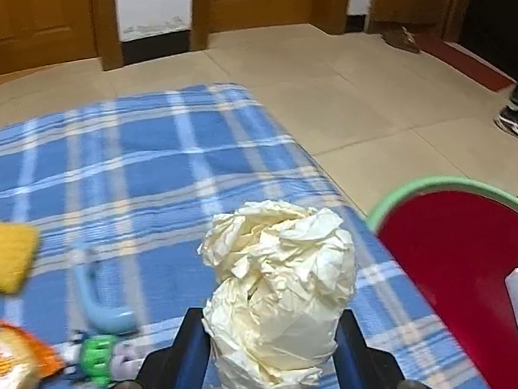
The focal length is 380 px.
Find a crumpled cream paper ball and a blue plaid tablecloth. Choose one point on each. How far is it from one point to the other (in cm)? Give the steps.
Crumpled cream paper ball: pixel (280, 295), depth ≈ 10.1 cm
Blue plaid tablecloth: pixel (96, 184), depth ≈ 27.3 cm
Difference across the image ≈ 15.0 cm
Depth difference = 27.3 - 10.1 = 17.2 cm
Total distance = √(difference across the image² + depth difference²) = √(15.0² + 17.2²) = 22.8 cm
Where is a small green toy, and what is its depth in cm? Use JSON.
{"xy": [96, 353], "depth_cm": 17.0}
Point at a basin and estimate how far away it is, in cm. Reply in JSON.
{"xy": [452, 246], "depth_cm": 38.9}
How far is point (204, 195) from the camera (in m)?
0.276
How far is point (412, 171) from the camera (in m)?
1.231
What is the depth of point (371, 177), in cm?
118.4
